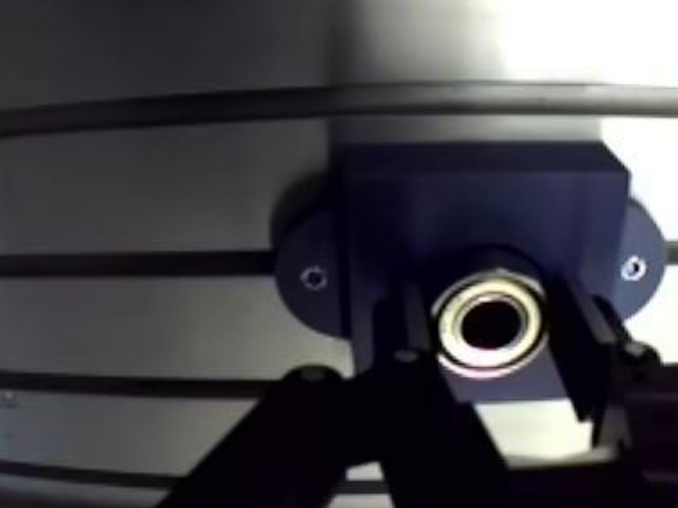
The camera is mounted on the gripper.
Query: Going by depth from the camera, is point (x=426, y=238) the nearer one relative to point (x=77, y=412)? Answer yes or no.
Result: yes
Query: Calculate the distance from point (x=77, y=412) to point (x=337, y=224). In centimeters, please. Round it. Don't use digits.
Result: thirteen centimetres
Query: What's the distance from my viewpoint to point (x=423, y=224)? In centimeters, please. Round it. Don't use digits.
Result: eighteen centimetres
Query: Say how much deeper point (x=9, y=471) sits than point (x=337, y=224). In centimeters, please. Round it. Don't use digits.
Result: eight centimetres
